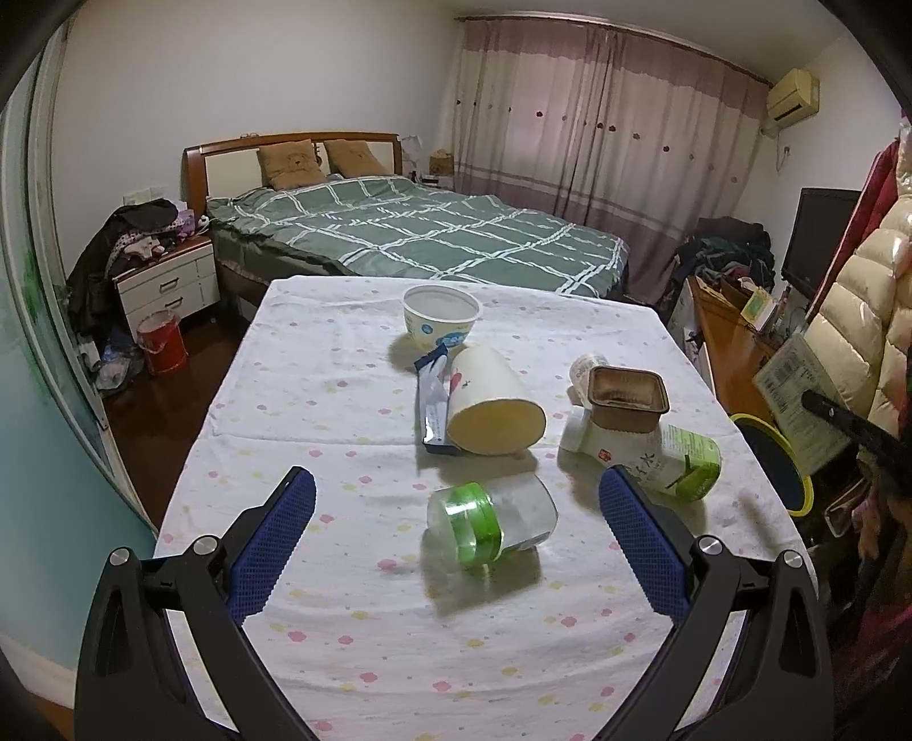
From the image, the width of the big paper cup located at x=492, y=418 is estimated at 2.7 in.
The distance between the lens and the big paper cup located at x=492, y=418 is 10.4 in.
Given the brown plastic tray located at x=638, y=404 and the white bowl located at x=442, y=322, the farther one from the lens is the white bowl.
